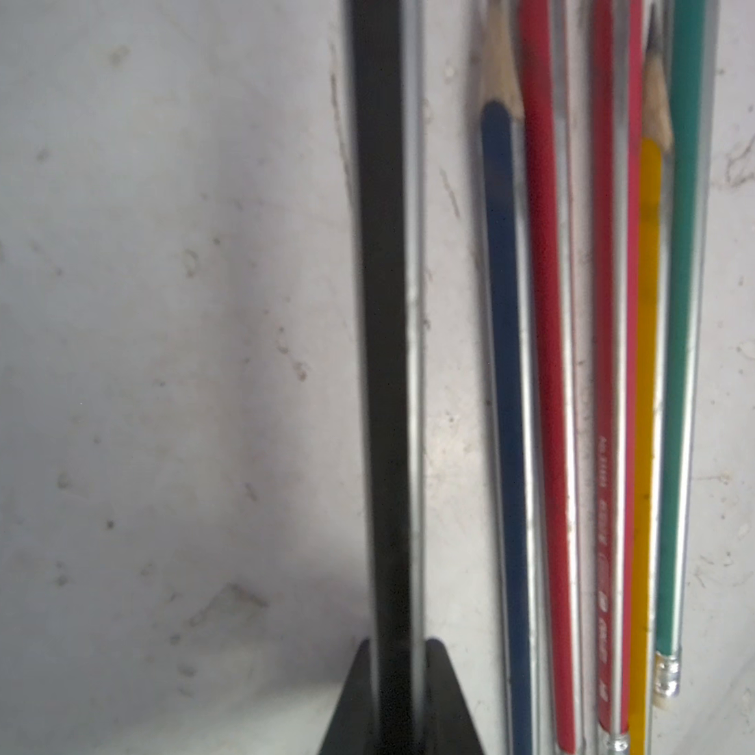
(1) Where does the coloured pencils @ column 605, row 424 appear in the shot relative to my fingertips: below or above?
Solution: The coloured pencils @ column 605, row 424 appears above the fingertips in the shot.
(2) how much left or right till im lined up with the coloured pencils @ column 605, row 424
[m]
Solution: For the coloured pencils @ column 605, row 424: 0.041 m right.
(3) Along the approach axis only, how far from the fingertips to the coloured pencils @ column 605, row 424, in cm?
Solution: About 2.1 cm along the axis.
